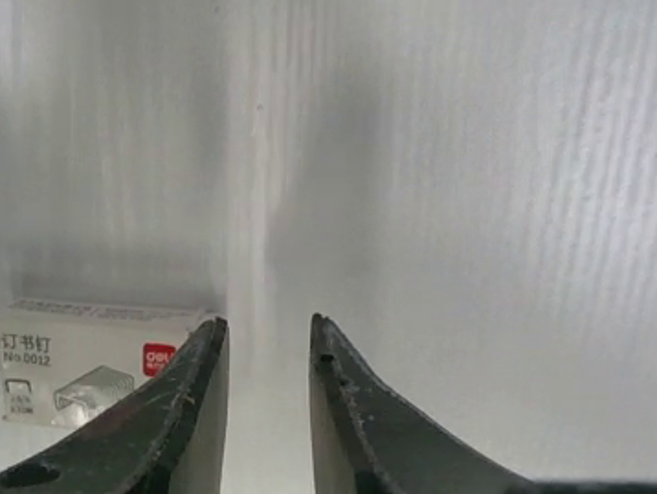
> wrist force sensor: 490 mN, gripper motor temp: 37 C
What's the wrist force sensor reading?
The wrist force sensor reads 490 mN.
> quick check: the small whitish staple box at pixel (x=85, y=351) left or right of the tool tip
left
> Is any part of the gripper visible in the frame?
Yes, both of its fingers show at the bottom.
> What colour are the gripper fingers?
Dark grey to black
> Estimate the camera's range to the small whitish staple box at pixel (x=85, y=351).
7.1 inches
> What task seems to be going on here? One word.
Grasping
